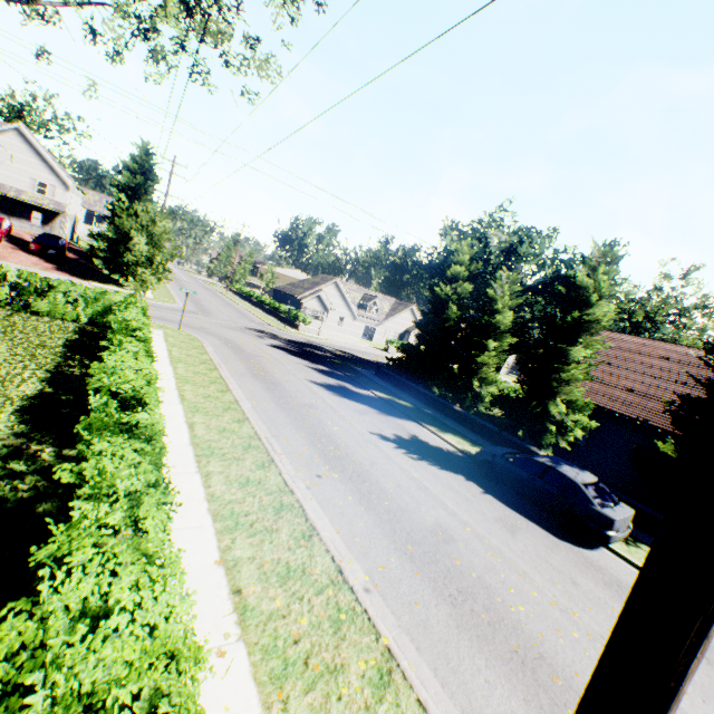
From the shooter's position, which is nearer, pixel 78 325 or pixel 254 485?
pixel 254 485

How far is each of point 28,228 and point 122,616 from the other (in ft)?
185

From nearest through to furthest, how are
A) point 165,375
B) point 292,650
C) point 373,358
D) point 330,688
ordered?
point 330,688 → point 292,650 → point 165,375 → point 373,358

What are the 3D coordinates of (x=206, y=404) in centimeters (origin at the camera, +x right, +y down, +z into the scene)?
(-493, 156, 1172)

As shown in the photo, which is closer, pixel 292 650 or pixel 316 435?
pixel 292 650

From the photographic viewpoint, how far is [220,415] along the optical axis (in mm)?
11180

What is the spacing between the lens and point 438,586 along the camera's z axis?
6.82m

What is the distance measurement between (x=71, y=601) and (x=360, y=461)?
8829 millimetres

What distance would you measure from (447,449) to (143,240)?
1872 centimetres

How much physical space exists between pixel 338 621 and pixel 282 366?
16.4 meters

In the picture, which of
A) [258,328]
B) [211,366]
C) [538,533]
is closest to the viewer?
[538,533]

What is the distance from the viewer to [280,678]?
4277 millimetres

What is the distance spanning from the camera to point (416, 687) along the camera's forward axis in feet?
15.3

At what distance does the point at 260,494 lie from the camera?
7762mm

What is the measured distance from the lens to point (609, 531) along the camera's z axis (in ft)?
32.8

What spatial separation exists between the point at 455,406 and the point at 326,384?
749cm

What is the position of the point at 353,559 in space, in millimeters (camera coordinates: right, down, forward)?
(-75, 3877, 6836)

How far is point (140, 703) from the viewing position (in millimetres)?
2373

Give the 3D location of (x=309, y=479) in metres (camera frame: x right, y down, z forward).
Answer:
(-1.23, 3.17, 9.27)

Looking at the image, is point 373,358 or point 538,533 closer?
point 538,533

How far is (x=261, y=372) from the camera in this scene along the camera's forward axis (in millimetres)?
18188

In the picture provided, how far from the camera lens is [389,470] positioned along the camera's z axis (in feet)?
37.0

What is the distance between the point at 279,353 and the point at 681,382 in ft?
73.4
